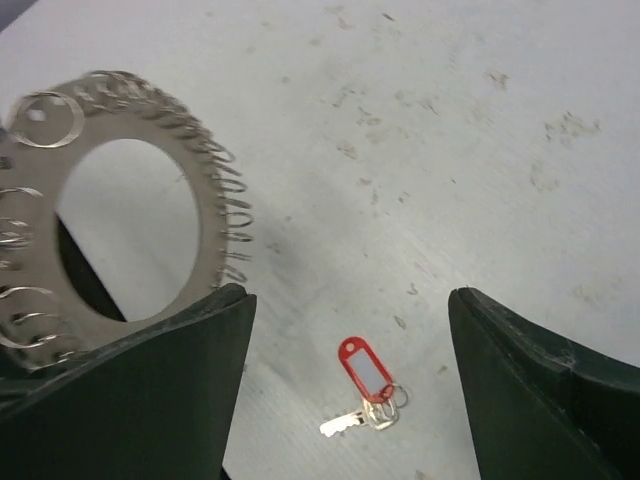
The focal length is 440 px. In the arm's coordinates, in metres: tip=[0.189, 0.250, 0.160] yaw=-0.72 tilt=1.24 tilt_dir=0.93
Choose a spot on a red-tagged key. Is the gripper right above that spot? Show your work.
Red-tagged key: pixel (365, 369)
Going straight down, the gripper lands at: (405, 346)
Error right in the image ≈ -0.027 m
Error up in the image ≈ -0.015 m
Image right, in the arm's axes = (cos(yaw), sin(yaw)) = (cos(-0.72), sin(-0.72)) = (0.752, -0.659)
Image up, in the arm's axes = (-sin(yaw), cos(yaw)) = (0.659, 0.752)
Move = error right * image right + error up * image up = -0.027 * (0.752, -0.659) + (-0.015) * (0.659, 0.752) = (-0.030, 0.007) m
Target = tip + move = (0.189, 0.250) + (-0.030, 0.007) = (0.159, 0.257) m
Distance to move = sqrt((-0.030)^2 + 0.007^2) = 0.031 m
Lined up (within 0.02 m)? 0.031 >= 0.02, so no
